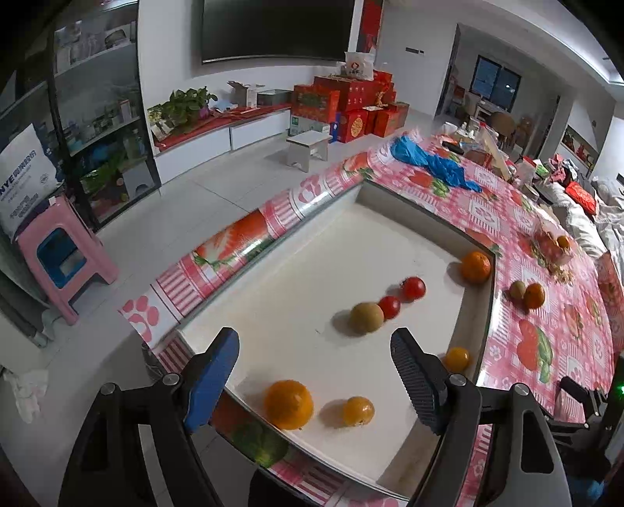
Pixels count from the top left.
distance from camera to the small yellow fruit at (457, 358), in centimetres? 17.1 centimetres.
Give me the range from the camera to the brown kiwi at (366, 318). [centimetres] 18.8 centimetres.
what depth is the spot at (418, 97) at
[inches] 126.8 inches.
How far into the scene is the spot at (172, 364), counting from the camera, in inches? 6.4 inches.
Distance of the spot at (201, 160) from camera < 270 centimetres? Yes.
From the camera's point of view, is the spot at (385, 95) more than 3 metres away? No.
